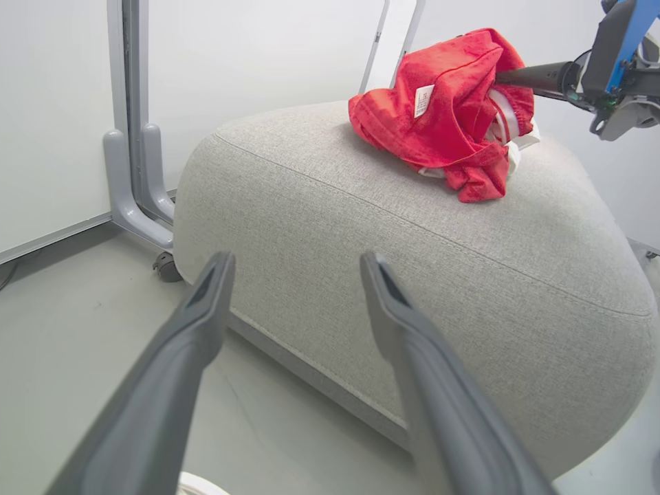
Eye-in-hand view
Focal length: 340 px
true distance the clothing at (446,117) to the seat at (419,276) (m) = 0.152
point-to-point distance the point at (116,304)–the point at (251,311) (m) = 0.299
the point at (366,22) vs the seat at (419,276) nearer camera = seat at (419,276)
line length the point at (280,34) to the point at (430,355) (m) = 0.973
